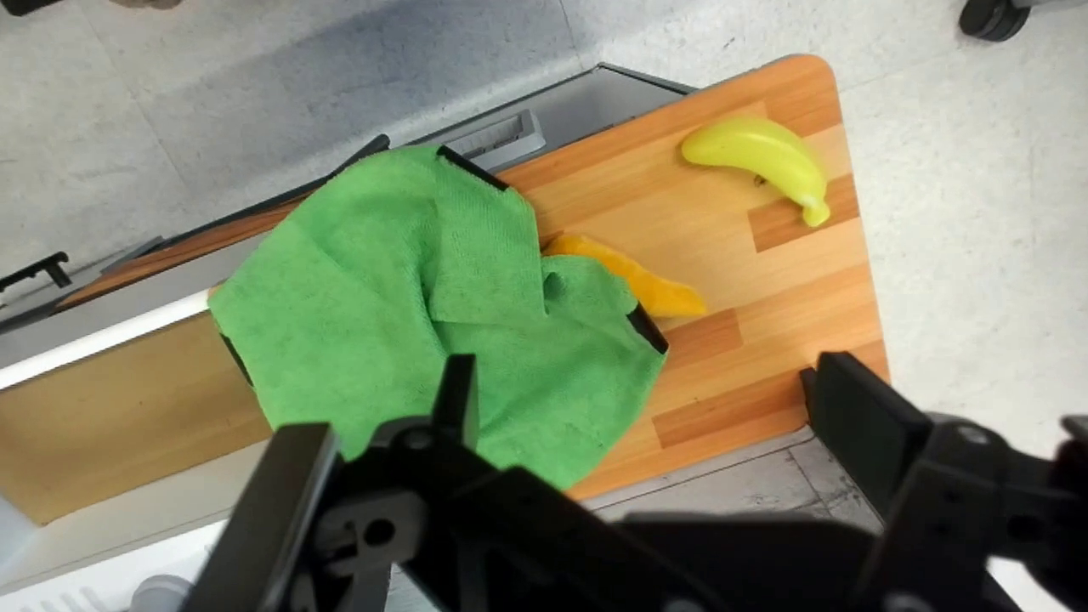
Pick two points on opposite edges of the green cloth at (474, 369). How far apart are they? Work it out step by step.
True span ≈ 27.5 cm
Endpoints: (280, 222), (599, 463)
Apparent span = sqrt((599 - 280)^2 + (463 - 222)^2) = 400 px
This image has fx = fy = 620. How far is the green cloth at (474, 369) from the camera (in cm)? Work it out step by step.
Depth = focal length * true span / apparent span = 620 * 27.5 / 400 = 42.6 cm
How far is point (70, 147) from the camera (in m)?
0.902
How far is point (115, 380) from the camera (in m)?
0.514
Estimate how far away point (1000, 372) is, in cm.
109.6
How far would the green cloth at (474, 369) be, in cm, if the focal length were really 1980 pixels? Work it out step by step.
Depth = focal length * true span / apparent span = 1980 * 27.5 / 400 = 136.1 cm
